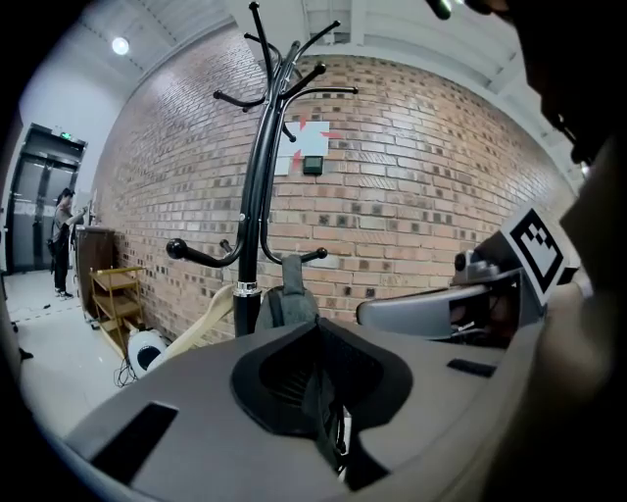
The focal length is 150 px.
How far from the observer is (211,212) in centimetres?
65.9

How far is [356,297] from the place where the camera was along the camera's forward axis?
61.2cm

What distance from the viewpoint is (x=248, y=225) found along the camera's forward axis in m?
0.226

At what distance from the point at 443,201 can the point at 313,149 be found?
0.670 m

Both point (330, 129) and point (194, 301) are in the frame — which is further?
point (194, 301)

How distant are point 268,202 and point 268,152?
3.80 inches

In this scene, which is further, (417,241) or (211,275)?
(211,275)

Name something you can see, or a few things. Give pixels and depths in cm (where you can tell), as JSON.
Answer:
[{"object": "coat rack", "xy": [256, 177], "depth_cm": 22.6}, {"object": "backpack", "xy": [286, 304]}]

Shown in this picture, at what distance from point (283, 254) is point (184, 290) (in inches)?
26.50

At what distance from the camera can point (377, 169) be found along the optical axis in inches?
23.14

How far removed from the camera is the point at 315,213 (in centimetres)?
61.6

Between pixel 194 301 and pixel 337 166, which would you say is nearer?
pixel 337 166

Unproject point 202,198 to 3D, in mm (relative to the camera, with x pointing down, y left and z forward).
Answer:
(-275, 612, 662)

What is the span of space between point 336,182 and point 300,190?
6.34 inches

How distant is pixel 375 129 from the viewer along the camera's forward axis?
0.579m

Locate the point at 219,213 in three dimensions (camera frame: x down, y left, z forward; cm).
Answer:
(-18.1, 47.9, 65.5)

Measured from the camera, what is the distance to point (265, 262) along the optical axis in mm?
640

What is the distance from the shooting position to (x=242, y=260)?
0.765 ft
